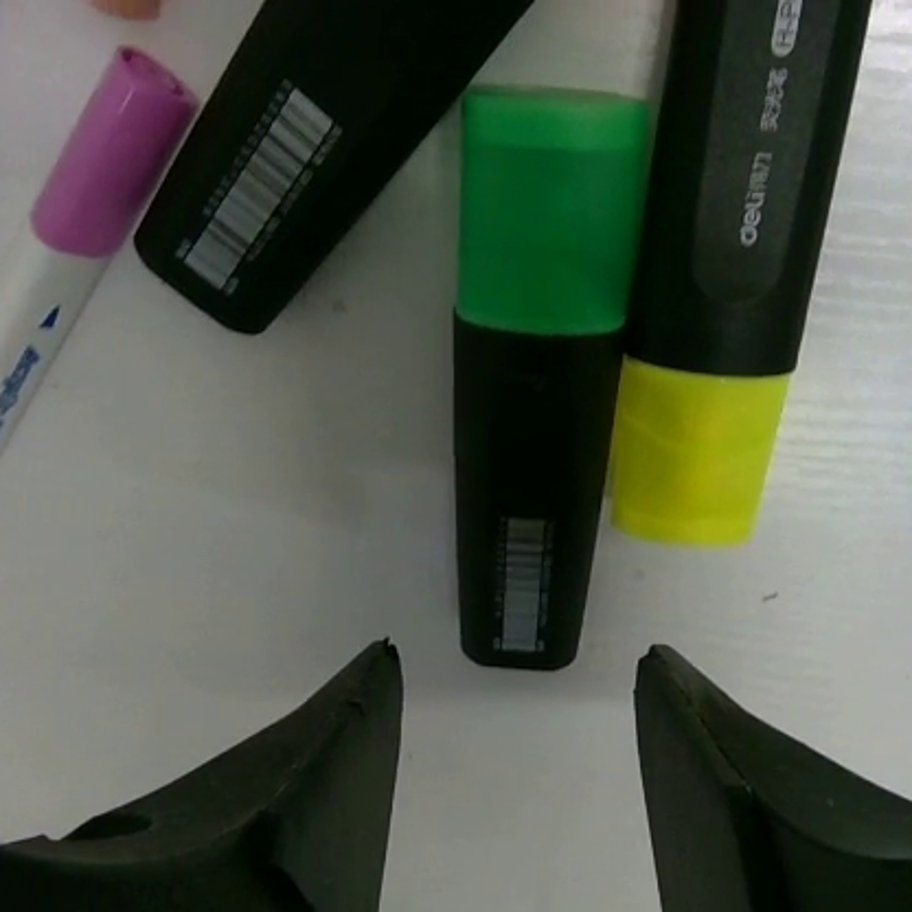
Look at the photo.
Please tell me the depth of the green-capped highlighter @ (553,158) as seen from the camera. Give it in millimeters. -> 118 mm
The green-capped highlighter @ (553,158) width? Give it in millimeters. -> 26 mm
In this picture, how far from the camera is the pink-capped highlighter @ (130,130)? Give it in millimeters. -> 122 mm
